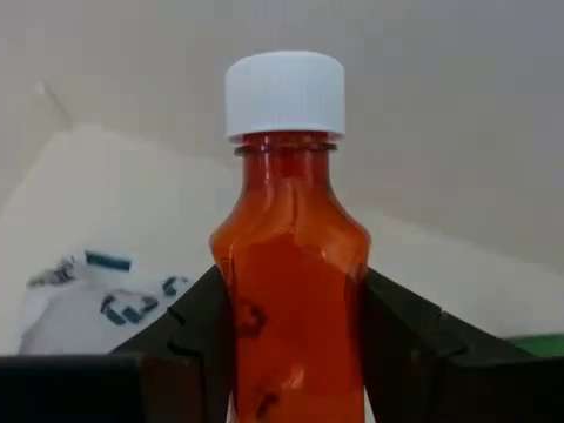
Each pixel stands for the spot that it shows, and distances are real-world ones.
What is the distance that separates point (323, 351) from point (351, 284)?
0.61 inches

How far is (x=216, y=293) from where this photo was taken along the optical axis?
82 mm

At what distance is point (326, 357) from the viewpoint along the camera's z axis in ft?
0.27

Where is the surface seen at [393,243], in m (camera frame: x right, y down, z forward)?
(0.064, 0.019, 0.226)

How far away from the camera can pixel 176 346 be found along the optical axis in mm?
60

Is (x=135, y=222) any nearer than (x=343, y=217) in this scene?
No

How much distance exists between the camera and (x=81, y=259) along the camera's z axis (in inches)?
7.99

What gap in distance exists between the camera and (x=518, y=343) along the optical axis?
211 millimetres

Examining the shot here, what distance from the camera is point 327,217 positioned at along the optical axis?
0.280 feet

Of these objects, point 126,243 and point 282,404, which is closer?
point 282,404

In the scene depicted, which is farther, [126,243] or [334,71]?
[126,243]

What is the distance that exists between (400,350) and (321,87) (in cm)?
5.7

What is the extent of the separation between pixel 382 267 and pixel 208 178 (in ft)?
0.38

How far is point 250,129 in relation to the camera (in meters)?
0.08

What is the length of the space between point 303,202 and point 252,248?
1.5 cm

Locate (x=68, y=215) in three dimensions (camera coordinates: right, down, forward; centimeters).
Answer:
(-12.5, 0.2, 21.2)

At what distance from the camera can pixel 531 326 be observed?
215 mm
